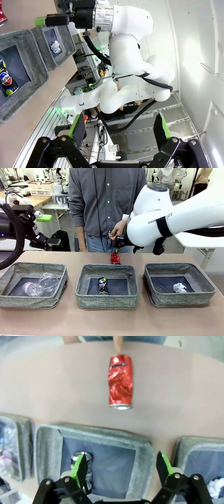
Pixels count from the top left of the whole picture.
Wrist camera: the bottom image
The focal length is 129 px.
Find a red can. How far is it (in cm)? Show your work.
Location: (120, 386)
Edges: (108, 382), (133, 381)
Size in pixels = √((133 − 108)² + (382 − 381)²) = 25 px
Real size ≈ 5.8 cm
Distance from the camera = focal length × real size / size in pixels = 129 × 5.8 / 25 = 29.9 cm
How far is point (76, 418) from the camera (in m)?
0.348
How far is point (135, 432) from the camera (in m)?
0.316
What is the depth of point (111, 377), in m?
0.283
